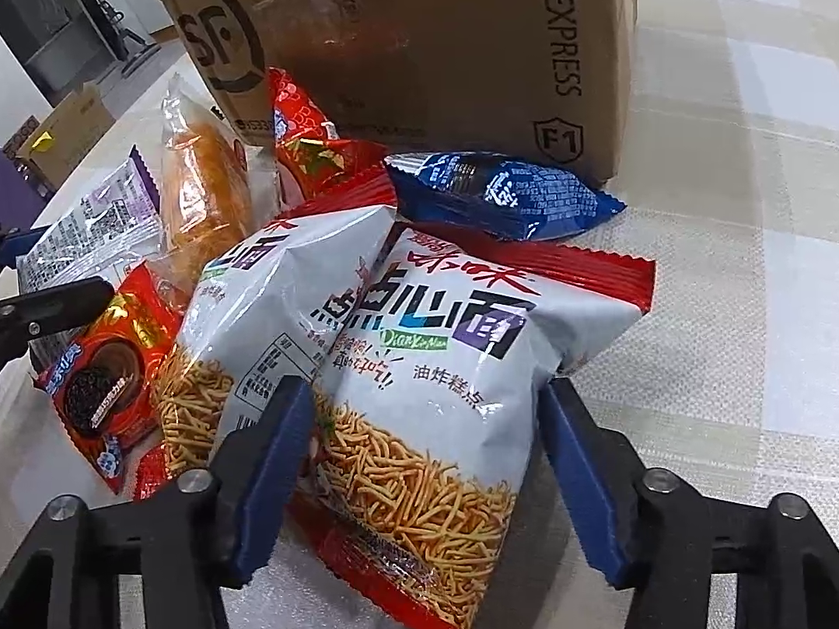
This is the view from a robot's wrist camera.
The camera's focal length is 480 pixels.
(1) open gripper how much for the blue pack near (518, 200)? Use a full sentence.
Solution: A grasp on the blue pack near (518, 200) requires a jaw opening of about 0.026 m.
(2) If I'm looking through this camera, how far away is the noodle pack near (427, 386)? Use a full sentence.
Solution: The range from the camera to the noodle pack near (427, 386) is 0.110 m.
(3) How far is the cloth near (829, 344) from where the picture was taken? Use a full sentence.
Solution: From the lens, the cloth near (829, 344) is about 0.124 m away.
